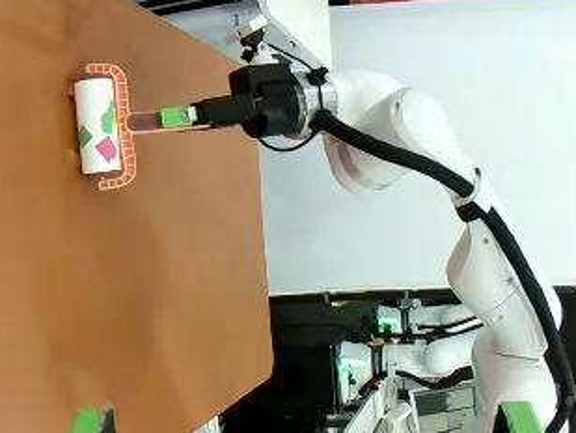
**From this vantage point, how far off is the surface at (x=323, y=357)? Measure in centimetres.**
221.3 cm

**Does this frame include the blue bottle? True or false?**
false

**How far do you reckon the surface at (x=496, y=273) is from the surface at (x=371, y=256)? Measure in centimetres.**
124.9 cm

